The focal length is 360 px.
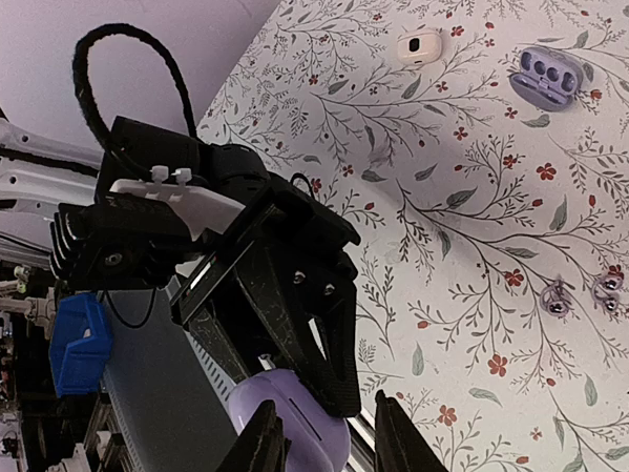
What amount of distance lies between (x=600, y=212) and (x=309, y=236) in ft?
0.784

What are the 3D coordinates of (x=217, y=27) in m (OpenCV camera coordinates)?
(-0.194, -0.412, 0.613)

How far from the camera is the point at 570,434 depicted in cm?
20.1

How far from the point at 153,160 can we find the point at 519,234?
28.2 cm

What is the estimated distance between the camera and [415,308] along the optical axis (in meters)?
0.314

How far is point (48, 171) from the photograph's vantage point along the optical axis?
230 millimetres

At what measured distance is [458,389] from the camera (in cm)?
27.1

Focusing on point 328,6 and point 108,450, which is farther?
point 108,450

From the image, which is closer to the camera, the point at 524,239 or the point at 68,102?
the point at 524,239

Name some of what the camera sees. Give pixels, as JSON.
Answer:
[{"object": "case", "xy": [290, 427]}]

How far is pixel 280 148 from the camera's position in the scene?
0.476m

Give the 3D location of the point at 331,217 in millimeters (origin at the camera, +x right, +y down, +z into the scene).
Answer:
(9, -10, 181)

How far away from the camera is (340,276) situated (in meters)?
0.179

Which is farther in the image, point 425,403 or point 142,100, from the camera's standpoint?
point 142,100

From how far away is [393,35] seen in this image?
0.395 meters

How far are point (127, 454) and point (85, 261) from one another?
75.7 centimetres

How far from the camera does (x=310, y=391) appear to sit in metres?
0.127

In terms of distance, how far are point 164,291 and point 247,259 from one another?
1.666 feet
